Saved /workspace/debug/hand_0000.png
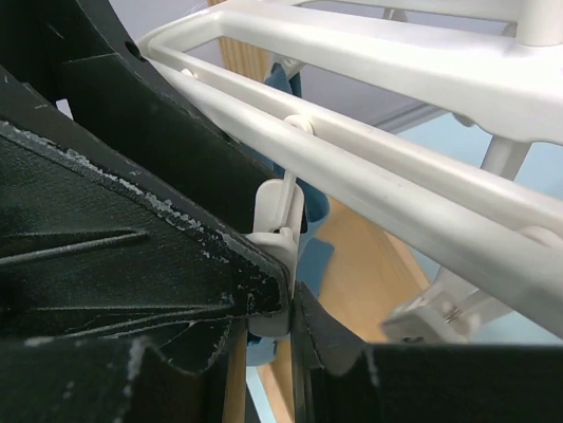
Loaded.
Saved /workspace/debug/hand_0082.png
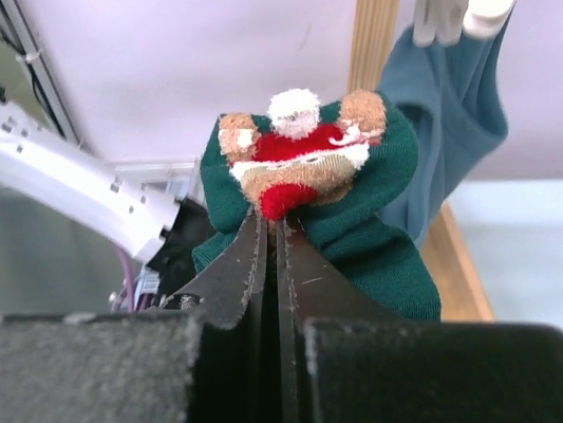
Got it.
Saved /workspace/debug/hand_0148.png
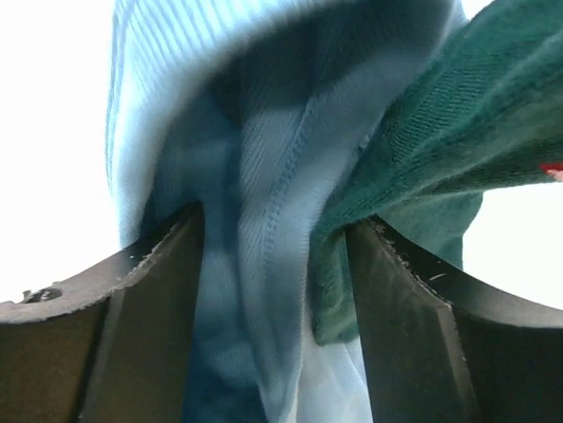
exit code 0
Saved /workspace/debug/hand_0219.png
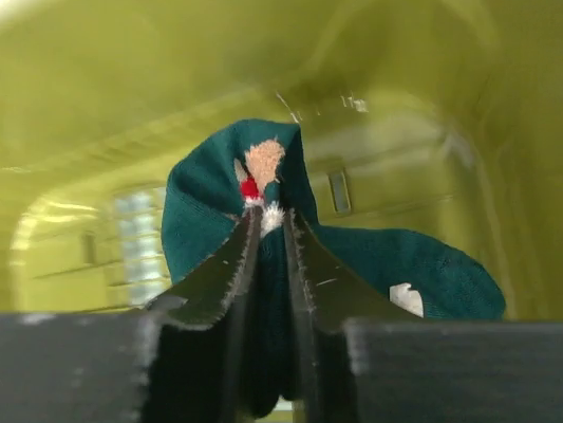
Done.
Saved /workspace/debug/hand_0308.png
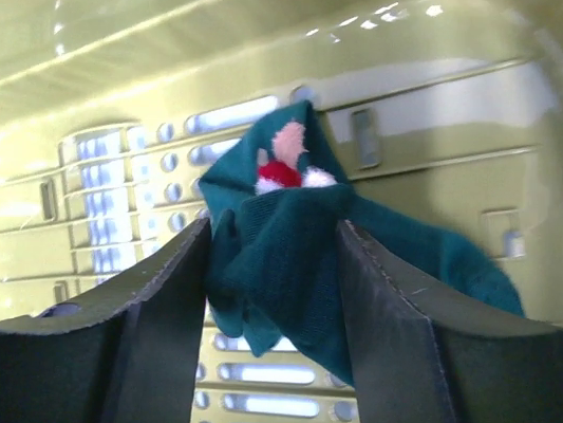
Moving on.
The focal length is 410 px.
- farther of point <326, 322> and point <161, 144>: Point <161, 144>
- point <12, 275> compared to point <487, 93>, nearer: Point <487, 93>
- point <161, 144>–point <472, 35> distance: 150 millimeters
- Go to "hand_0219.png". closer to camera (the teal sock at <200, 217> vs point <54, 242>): The teal sock at <200, 217>
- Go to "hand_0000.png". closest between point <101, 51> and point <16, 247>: Point <16, 247>
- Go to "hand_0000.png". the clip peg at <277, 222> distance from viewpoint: 138 millimeters
